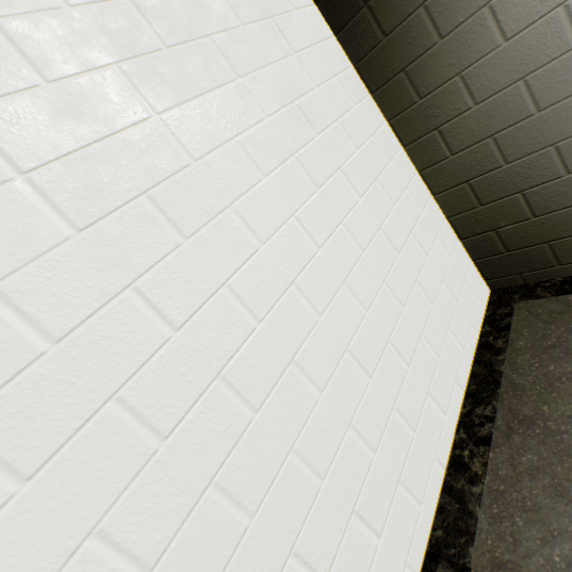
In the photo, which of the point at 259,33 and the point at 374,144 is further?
the point at 374,144

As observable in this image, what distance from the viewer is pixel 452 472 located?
146 centimetres

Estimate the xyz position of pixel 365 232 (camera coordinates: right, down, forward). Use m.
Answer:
(0.36, -0.24, 1.50)

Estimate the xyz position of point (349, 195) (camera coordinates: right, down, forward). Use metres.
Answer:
(0.29, -0.41, 1.48)

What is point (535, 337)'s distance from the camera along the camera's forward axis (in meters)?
1.68

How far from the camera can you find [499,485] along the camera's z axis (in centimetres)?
131

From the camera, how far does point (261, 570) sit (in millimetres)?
937

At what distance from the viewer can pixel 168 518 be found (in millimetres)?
832

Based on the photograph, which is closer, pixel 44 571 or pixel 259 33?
pixel 44 571

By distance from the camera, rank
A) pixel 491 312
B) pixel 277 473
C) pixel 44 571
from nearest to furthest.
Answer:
pixel 44 571, pixel 277 473, pixel 491 312

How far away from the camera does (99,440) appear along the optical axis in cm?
78

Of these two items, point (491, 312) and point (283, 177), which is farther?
point (491, 312)

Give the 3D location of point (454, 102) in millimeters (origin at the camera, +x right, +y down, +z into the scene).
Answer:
(819, -891, 1575)

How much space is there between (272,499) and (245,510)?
9 cm

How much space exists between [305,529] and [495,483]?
31.8 inches

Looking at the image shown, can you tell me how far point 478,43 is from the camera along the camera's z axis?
1381mm

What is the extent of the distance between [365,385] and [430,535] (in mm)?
639

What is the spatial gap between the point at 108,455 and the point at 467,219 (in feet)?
6.54

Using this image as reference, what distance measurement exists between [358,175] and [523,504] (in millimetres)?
1427

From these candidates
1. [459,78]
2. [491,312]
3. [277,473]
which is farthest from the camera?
[491,312]

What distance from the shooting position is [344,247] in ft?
4.56

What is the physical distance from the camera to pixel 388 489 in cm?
127

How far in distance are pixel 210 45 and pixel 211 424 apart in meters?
1.24
